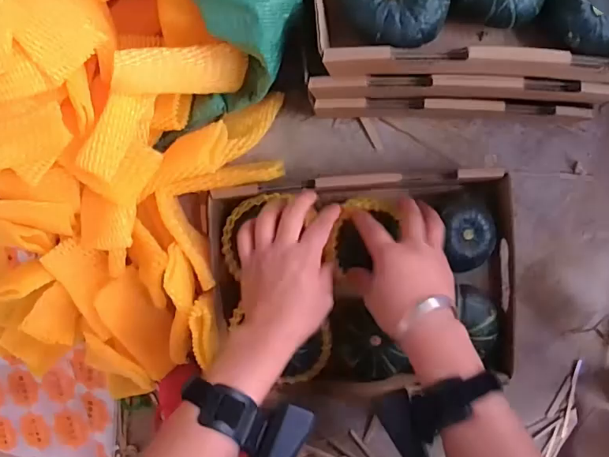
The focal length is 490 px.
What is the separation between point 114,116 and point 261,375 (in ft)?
0.867

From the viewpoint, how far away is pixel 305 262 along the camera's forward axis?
39.7cm

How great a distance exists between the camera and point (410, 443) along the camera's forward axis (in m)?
0.357

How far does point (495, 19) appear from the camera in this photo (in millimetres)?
345

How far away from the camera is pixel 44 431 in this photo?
58.1cm

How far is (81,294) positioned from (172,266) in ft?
0.468

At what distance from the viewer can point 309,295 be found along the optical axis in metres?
0.400

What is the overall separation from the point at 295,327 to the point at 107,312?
23.2cm

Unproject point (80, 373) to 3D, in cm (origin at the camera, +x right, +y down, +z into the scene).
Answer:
(-30.0, 19.1, 57.8)

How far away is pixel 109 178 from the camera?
41.5cm

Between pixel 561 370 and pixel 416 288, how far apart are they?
293mm

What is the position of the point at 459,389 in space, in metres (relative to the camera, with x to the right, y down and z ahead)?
(0.114, 0.115, 0.327)

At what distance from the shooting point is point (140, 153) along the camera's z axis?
0.444m

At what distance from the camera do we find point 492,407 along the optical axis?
312 millimetres

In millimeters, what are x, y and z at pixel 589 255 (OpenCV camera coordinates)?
(344, 25, 512)

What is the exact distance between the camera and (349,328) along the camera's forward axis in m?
0.493

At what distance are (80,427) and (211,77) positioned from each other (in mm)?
495
